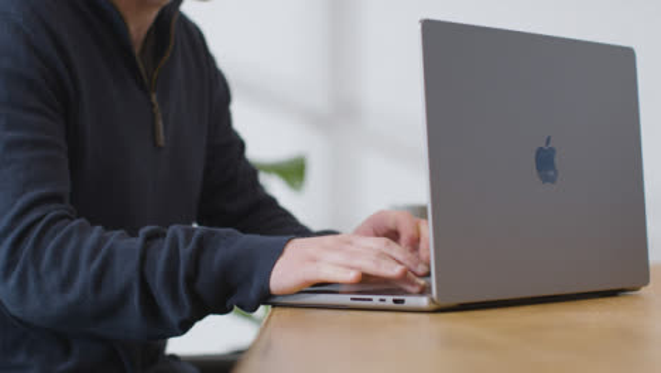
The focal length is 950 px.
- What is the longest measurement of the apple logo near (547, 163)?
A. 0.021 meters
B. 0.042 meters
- B. 0.042 meters
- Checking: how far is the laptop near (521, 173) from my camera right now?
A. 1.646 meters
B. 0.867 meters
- B. 0.867 meters
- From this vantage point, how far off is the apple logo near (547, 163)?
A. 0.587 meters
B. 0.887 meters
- B. 0.887 meters
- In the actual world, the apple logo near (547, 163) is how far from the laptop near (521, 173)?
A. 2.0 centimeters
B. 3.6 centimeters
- B. 3.6 centimeters
